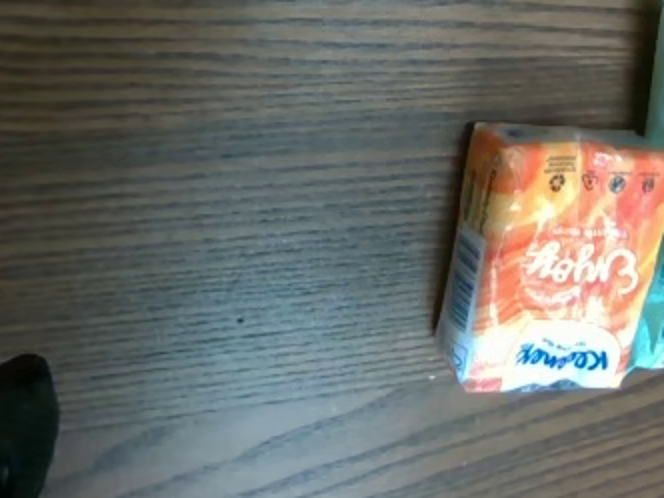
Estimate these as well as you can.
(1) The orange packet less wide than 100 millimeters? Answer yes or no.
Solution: Yes.
